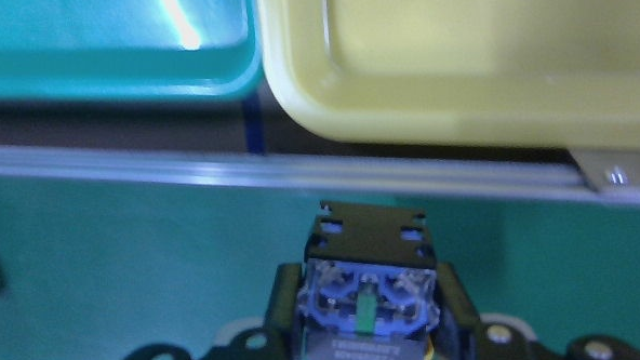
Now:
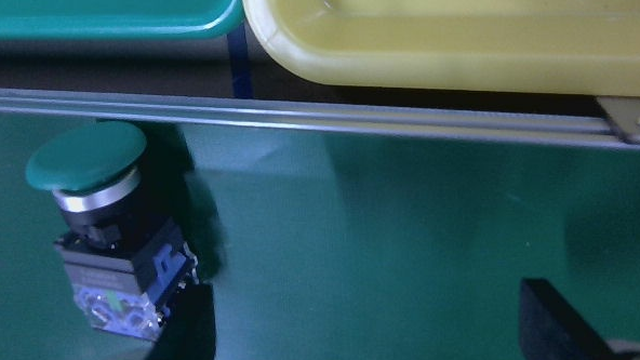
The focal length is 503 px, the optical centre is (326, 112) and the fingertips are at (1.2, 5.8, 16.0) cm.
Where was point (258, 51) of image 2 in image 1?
[272, 107]
